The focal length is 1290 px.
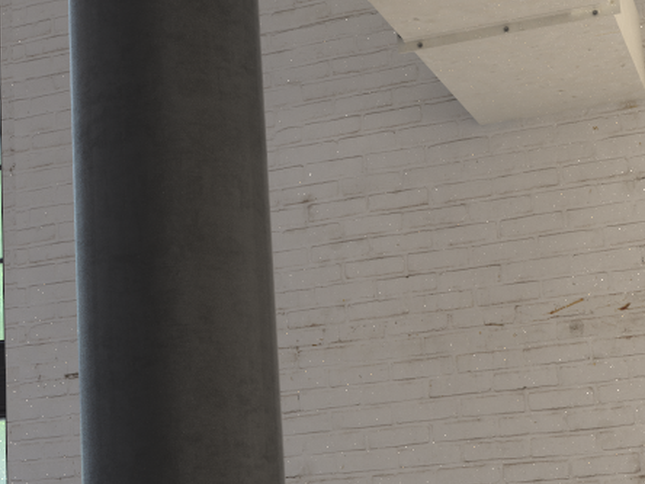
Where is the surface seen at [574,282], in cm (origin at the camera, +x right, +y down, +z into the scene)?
(85, 14, 431)

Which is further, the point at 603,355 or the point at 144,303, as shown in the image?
the point at 603,355

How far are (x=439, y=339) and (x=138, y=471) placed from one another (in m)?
1.55

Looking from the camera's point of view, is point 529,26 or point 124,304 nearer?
point 124,304

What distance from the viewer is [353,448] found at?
449cm

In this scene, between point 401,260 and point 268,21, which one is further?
point 268,21

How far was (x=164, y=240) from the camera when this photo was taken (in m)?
3.29

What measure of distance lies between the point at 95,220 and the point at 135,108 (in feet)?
1.01

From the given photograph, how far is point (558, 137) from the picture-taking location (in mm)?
4431

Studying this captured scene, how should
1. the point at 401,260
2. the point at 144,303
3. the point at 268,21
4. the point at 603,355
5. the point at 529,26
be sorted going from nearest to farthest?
the point at 144,303
the point at 529,26
the point at 603,355
the point at 401,260
the point at 268,21

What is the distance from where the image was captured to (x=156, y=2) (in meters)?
3.43

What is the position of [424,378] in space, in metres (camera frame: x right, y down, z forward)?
(0.36, 0.47, 4.44)

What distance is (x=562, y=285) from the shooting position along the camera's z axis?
433 centimetres

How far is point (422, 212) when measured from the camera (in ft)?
15.0

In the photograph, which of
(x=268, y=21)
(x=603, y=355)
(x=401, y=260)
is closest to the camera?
(x=603, y=355)

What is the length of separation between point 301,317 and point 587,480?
1178mm

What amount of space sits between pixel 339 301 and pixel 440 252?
0.41 metres

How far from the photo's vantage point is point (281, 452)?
3385mm

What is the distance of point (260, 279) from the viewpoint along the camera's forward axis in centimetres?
341

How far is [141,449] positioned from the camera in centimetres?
319

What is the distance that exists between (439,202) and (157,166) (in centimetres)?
147

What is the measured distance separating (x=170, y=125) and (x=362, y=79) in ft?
4.94

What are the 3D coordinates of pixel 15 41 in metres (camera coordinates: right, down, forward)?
(-1.23, -0.81, 5.32)
